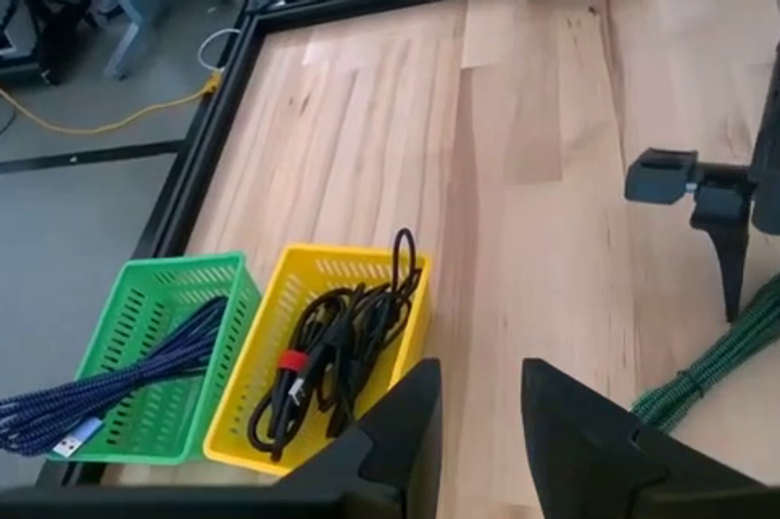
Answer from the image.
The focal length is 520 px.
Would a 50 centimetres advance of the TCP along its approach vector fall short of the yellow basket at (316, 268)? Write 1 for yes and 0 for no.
0
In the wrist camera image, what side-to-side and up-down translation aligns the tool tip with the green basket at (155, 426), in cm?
left by 22.3 centimetres, down by 17.0 centimetres
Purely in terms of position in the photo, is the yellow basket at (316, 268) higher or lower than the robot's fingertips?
higher
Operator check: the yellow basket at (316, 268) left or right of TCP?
left
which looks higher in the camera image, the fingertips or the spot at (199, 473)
the fingertips
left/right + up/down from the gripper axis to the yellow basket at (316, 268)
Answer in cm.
left by 9.9 centimetres, down by 5.6 centimetres
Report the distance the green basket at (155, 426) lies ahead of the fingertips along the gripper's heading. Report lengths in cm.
23.6 centimetres
